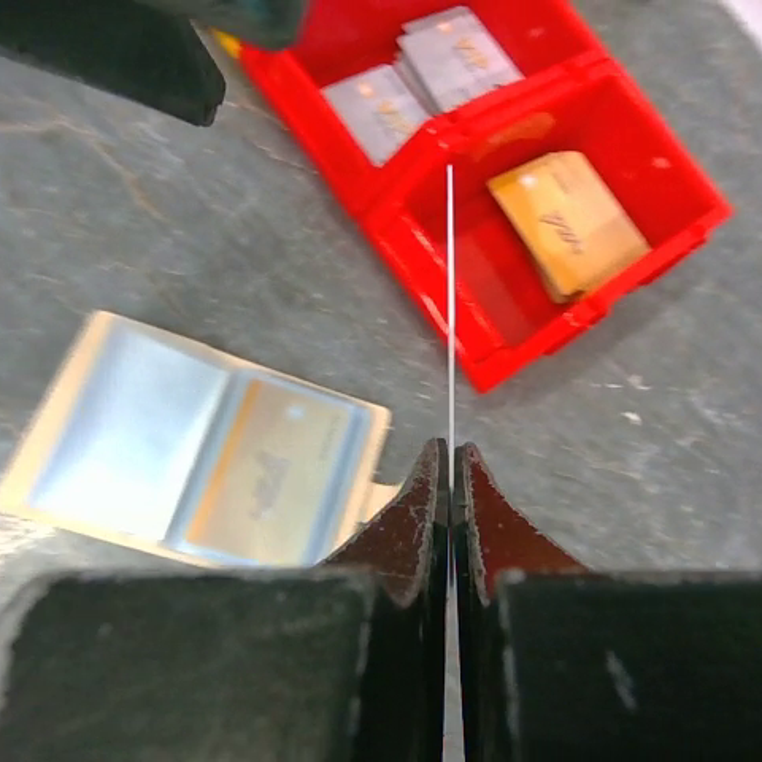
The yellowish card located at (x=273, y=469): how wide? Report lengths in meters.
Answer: Approx. 0.056 meters.
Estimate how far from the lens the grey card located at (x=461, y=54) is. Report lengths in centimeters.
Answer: Approx. 41.1 centimeters.
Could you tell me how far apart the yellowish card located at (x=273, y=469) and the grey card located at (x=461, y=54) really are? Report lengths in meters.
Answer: Approx. 0.295 meters.
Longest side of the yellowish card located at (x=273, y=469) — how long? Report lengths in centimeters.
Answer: Approx. 8.4 centimeters.
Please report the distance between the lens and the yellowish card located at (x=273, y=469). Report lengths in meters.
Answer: Approx. 0.310 meters.
